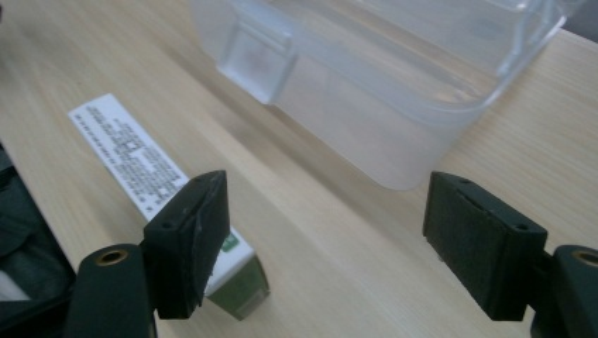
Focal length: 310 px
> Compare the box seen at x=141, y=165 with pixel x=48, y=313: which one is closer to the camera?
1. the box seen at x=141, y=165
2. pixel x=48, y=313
1
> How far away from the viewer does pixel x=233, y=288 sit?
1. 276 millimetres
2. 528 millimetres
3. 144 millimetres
3
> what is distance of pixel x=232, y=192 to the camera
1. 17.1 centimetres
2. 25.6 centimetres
2
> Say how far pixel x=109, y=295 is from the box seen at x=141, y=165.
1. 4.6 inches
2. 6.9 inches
1
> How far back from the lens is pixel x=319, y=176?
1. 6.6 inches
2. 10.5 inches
2
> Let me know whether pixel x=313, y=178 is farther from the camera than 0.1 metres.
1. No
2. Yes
2
